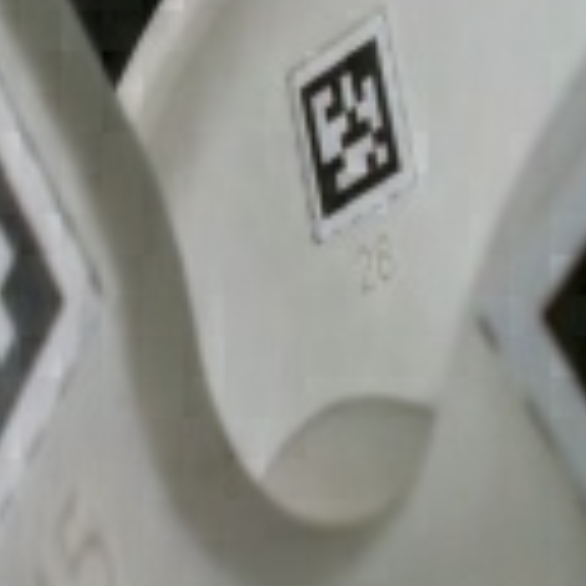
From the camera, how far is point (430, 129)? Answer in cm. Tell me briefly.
Point (430, 129) sits 20.0 cm from the camera.
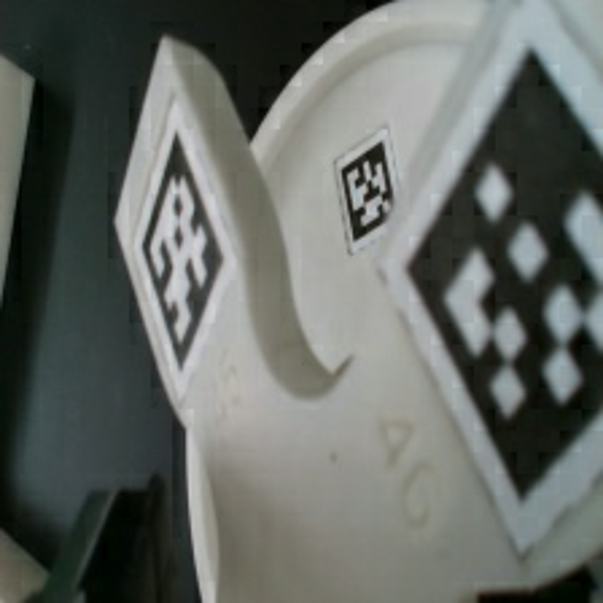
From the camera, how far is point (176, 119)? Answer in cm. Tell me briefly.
Point (176, 119) sits 7.4 cm from the camera.
